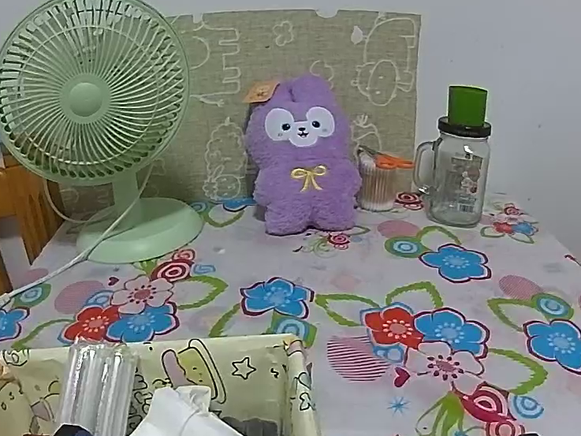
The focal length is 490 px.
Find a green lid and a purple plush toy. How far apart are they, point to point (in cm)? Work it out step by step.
Green lid: at (468, 102), depth ≈ 56.3 cm
Purple plush toy: at (297, 133), depth ≈ 60.4 cm
Gap in the image plane ≈ 22.3 cm
Depth gap = 60.4 − 56.3 = 4.1 cm
Total distance = √(gap in the image plane² + depth gap²) = √(22.3² + 4.1²) = 22.7 cm
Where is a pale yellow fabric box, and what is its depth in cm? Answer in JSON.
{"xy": [258, 375], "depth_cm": 28.8}
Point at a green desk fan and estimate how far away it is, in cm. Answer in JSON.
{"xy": [91, 80], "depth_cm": 41.9}
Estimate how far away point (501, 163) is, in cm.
74.8
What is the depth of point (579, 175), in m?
0.77
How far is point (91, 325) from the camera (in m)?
0.46
